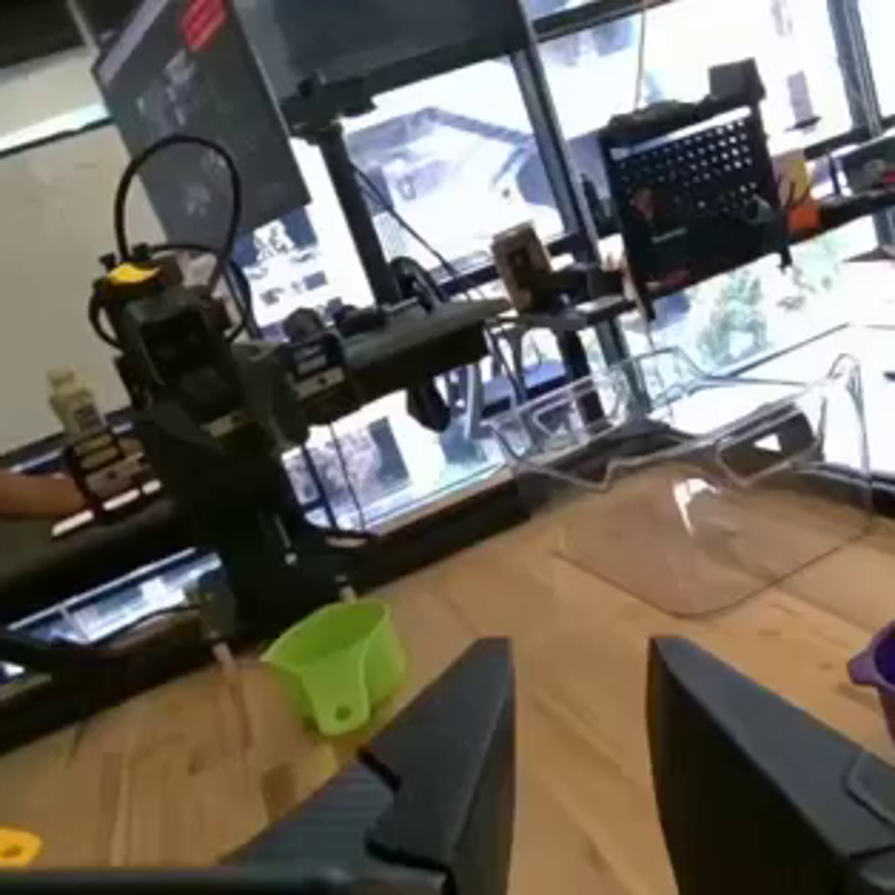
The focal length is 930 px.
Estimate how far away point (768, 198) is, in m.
2.437
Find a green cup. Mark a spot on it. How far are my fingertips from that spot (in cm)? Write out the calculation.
Where the fingertips would meet: pixel (593, 672), depth ≈ 10.9 cm
Green cup: pixel (334, 659), depth ≈ 54.0 cm
Forward = object depth - fingertip depth = 54.0 - 10.9 = 43.1 cm
Right of the fingertips ≈ -10.9 cm
Down from the fingertips ≈ 6.6 cm
Distance = √(forward² + right² + down²) = √(43.1² + (-10.9)² + 6.6²) = 44.9 cm
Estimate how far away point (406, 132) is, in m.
3.451
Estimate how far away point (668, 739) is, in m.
0.094
